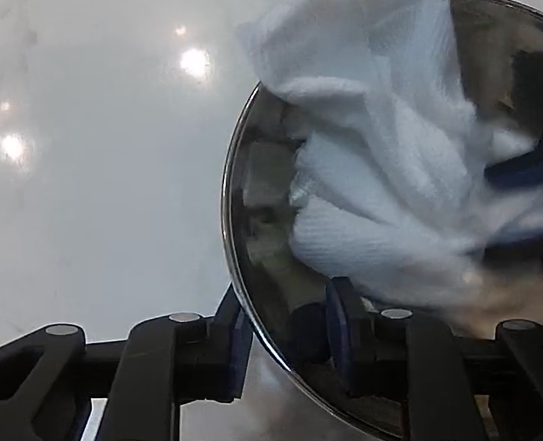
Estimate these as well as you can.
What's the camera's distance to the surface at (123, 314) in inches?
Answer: 8.1 inches.
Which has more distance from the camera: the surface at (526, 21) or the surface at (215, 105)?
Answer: The surface at (215, 105).
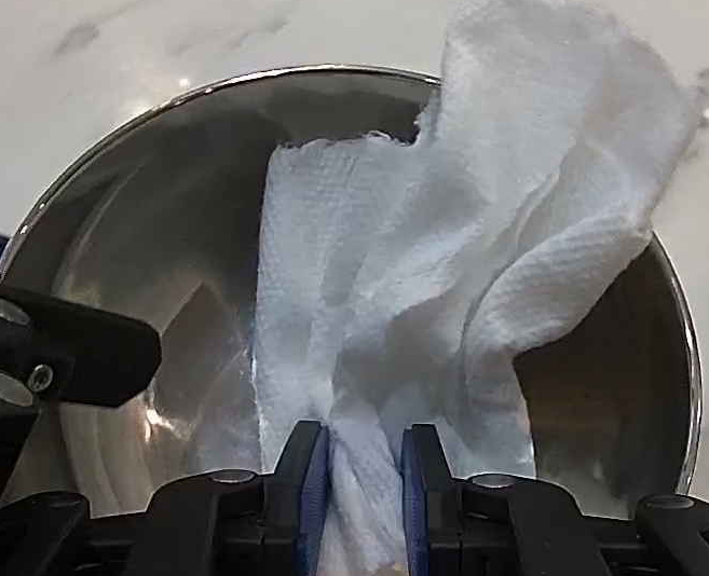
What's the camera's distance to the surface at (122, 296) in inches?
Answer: 6.2 inches.
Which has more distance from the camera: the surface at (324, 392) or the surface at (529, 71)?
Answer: The surface at (324, 392).
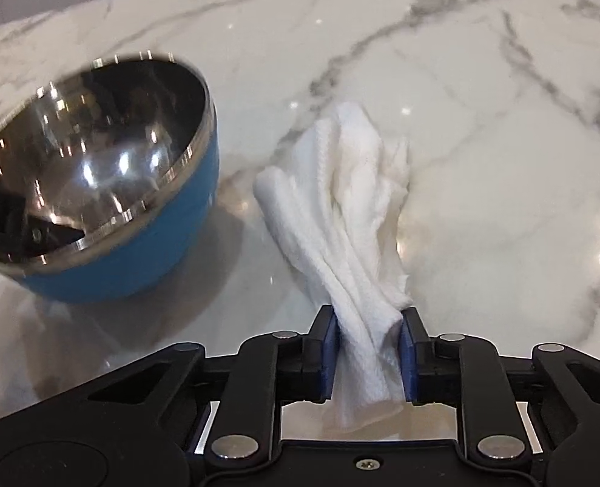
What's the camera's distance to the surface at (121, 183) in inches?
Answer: 8.4 inches.
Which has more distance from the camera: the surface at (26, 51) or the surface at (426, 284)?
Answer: The surface at (26, 51).
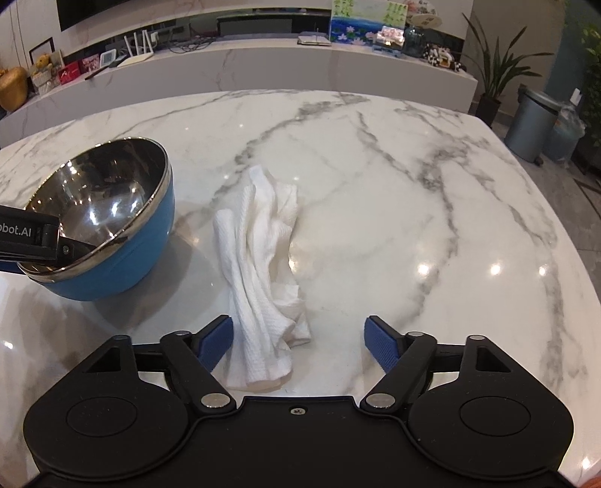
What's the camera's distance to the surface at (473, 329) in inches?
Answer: 6.8 inches.
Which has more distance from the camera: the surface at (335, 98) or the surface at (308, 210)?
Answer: The surface at (335, 98).
